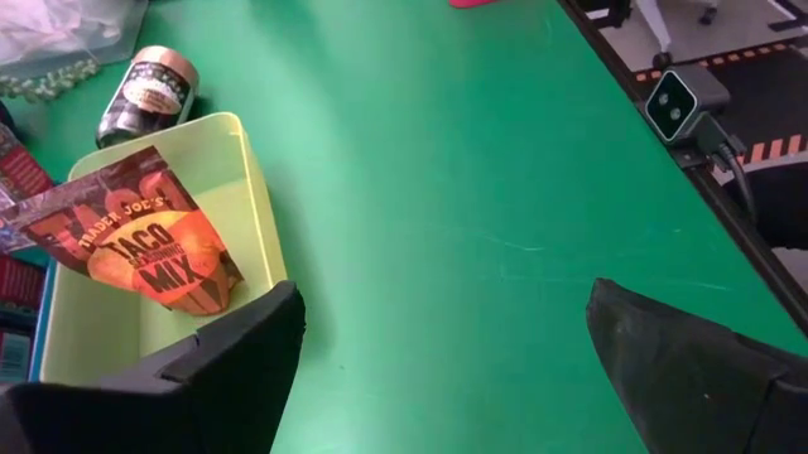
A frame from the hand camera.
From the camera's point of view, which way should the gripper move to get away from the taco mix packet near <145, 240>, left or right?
Right.
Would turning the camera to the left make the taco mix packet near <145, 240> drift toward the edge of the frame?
No.
